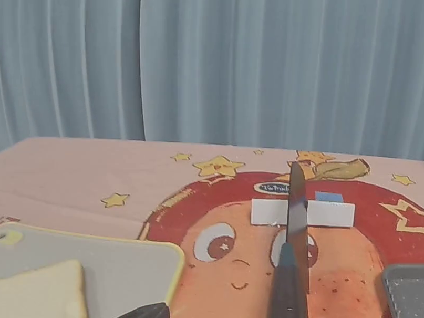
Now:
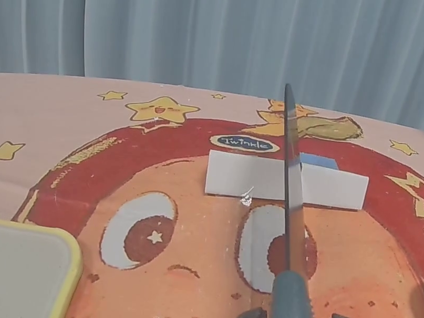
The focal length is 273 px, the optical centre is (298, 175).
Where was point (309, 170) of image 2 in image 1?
[314, 204]
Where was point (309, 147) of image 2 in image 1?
[323, 187]
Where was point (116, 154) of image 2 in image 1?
[193, 200]
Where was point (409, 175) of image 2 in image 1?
[400, 201]
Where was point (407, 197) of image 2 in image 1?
[392, 217]
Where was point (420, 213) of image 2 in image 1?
[400, 228]
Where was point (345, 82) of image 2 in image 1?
[369, 120]
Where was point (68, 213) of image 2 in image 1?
[171, 234]
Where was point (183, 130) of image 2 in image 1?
[235, 181]
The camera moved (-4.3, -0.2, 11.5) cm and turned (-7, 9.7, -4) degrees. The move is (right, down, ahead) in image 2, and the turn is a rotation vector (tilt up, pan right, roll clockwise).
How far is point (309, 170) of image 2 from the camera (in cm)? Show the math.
Match in image 1: (314, 204)
Lens distortion: small
Without the rotation = (314, 204) rotated by (7, -9.7, 4) degrees = (267, 170)
Shift in x = 267 - 309 = -42 px
Pixels from centre = 267 - 298 = -31 px
Depth = (focal length · move right - pixels from centre · move ahead) / shift = (273 · (-4.3) - (-31) · 11.5) / (-42) = (-1173.9 - (-356.5)) / (-42) = -817.4 / (-42) = 19.5 cm
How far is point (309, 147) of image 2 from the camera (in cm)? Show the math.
Match in image 1: (323, 187)
Lens distortion: small
Without the rotation = (323, 187) rotated by (7, -9.7, 4) degrees = (277, 154)
Shift in x = 277 - 309 = -32 px
Pixels from centre = 277 - 298 = -21 px
Depth = (focal length · move right - pixels from centre · move ahead) / shift = (273 · (-4.3) - (-21) · 11.5) / (-32) = (-1173.9 - (-241.5)) / (-32) = -932.4 / (-32) = 29.1 cm
